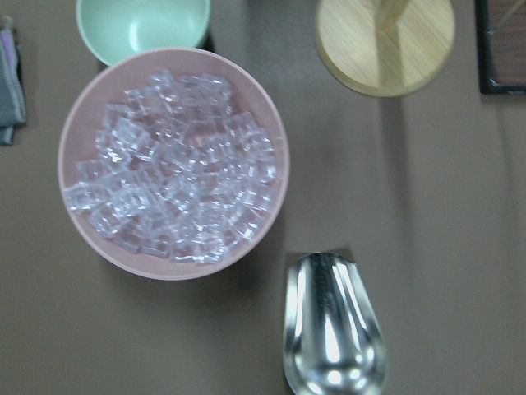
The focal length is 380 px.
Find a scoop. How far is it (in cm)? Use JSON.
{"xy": [334, 353], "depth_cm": 37.5}
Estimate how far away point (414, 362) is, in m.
0.397
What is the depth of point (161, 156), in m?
0.371
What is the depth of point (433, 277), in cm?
40.3
